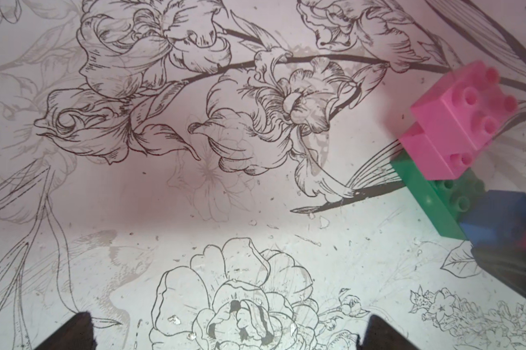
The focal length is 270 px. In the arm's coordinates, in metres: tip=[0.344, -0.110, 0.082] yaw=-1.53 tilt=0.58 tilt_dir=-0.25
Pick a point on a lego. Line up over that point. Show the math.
Lego: at (516, 216)
Where the gripper would land: (207, 275)
Offset right in the image ≈ 0.171 m
Offset up in the image ≈ 0.033 m
Image right, in the arm's axes = (cos(yaw), sin(yaw)) = (cos(-1.53), sin(-1.53)) = (0.041, -0.999)
Image up, in the arm's axes = (-sin(yaw), cos(yaw)) = (0.999, 0.041)
Move = offset right × image right + offset up × image up = 0.171 × (0.041, -0.999) + 0.033 × (0.999, 0.041) = (0.040, -0.169) m
Goal = tip + move = (0.344, -0.110) + (0.040, -0.169) = (0.384, -0.279) m
Length of the move = √(0.040² + (-0.169)²) = 0.174 m
Lined up already (within 0.02 m)? 0.174 ≥ 0.02, so no
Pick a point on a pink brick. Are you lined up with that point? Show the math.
Pink brick: at (437, 166)
Where the gripper would land: (207, 275)
Offset right in the image ≈ 0.122 m
Offset up in the image ≈ 0.060 m
Image right, in the arm's axes = (cos(yaw), sin(yaw)) = (cos(-1.53), sin(-1.53)) = (0.041, -0.999)
Image up, in the arm's axes = (-sin(yaw), cos(yaw)) = (0.999, 0.041)
Move = offset right × image right + offset up × image up = 0.122 × (0.041, -0.999) + 0.060 × (0.999, 0.041) = (0.065, -0.119) m
Goal = tip + move = (0.344, -0.110) + (0.065, -0.119) = (0.409, -0.229) m
Length of the move = √(0.065² + (-0.119)²) = 0.136 m
Lined up (within 0.02 m)? 0.136 ≥ 0.02, so no
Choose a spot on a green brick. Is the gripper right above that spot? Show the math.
Green brick: at (445, 198)
Where the gripper would land: (207, 275)
Offset right in the image ≈ 0.146 m
Offset up in the image ≈ 0.043 m
Image right, in the arm's axes = (cos(yaw), sin(yaw)) = (cos(-1.53), sin(-1.53)) = (0.041, -0.999)
Image up, in the arm's axes = (-sin(yaw), cos(yaw)) = (0.999, 0.041)
Move = offset right × image right + offset up × image up = 0.146 × (0.041, -0.999) + 0.043 × (0.999, 0.041) = (0.049, -0.144) m
Goal = tip + move = (0.344, -0.110) + (0.049, -0.144) = (0.393, -0.254) m
Length of the move = √(0.049² + (-0.144)²) = 0.152 m
Lined up (within 0.02 m)? 0.152 ≥ 0.02, so no
